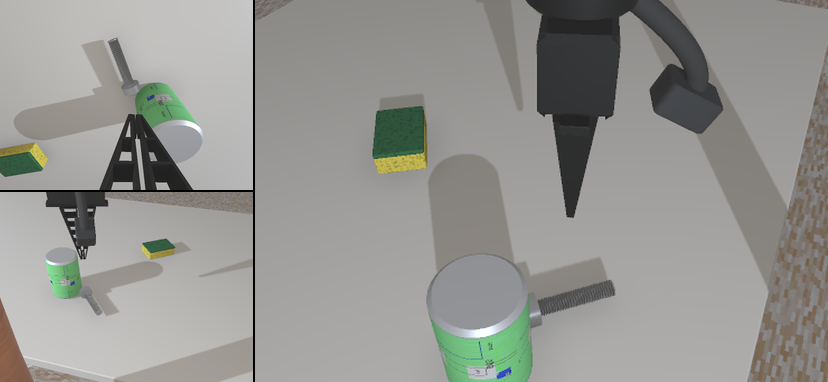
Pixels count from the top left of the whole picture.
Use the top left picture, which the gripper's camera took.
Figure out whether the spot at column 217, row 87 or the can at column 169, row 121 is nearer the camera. can at column 169, row 121
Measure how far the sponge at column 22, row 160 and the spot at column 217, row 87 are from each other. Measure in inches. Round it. 16
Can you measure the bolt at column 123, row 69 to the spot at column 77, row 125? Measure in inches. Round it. 6
